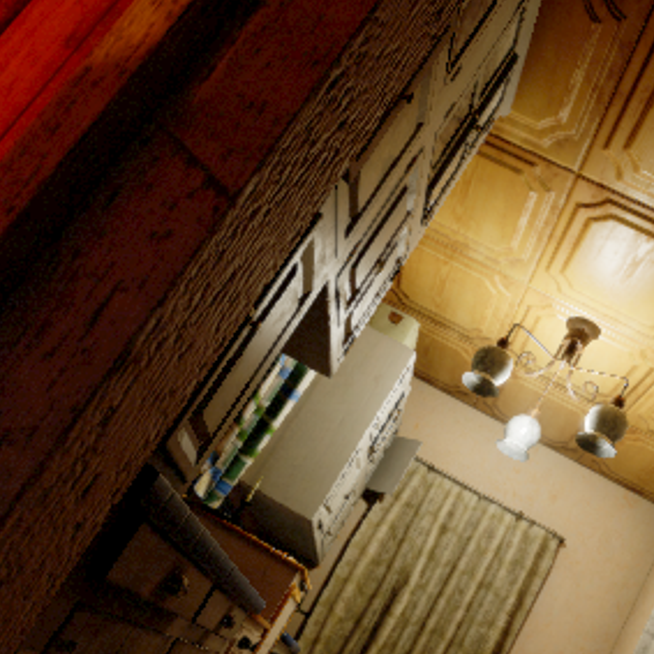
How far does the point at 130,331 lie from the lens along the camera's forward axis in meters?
0.79

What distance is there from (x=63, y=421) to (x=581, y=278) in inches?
129

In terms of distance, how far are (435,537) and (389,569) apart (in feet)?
1.26

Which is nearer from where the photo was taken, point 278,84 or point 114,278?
point 114,278

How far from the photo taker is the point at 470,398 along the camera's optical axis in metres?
5.30

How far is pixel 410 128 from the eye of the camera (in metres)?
1.98

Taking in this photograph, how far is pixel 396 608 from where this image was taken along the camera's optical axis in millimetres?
4547

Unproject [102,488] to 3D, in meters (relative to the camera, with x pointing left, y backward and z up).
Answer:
(0.27, -0.88, -0.20)

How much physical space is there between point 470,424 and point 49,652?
4585mm

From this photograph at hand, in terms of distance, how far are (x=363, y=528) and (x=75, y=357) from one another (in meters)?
4.34

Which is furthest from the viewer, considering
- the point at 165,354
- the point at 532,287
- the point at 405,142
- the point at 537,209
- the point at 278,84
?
the point at 532,287

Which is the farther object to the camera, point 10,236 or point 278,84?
point 278,84

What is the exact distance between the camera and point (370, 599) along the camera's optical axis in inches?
184

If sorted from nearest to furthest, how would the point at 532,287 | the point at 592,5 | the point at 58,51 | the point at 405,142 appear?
the point at 58,51 → the point at 405,142 → the point at 592,5 → the point at 532,287

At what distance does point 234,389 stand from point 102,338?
0.85 meters

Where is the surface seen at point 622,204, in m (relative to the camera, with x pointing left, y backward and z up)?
(-1.20, -3.18, 0.46)

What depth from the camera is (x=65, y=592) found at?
3.16 feet

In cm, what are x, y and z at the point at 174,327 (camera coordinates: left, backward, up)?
(18, -87, -1)

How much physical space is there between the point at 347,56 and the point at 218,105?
177 mm

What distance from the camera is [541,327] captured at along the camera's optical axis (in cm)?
414

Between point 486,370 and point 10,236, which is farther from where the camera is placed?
point 486,370

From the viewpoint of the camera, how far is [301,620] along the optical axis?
4679mm

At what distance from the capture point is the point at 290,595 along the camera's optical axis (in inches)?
116
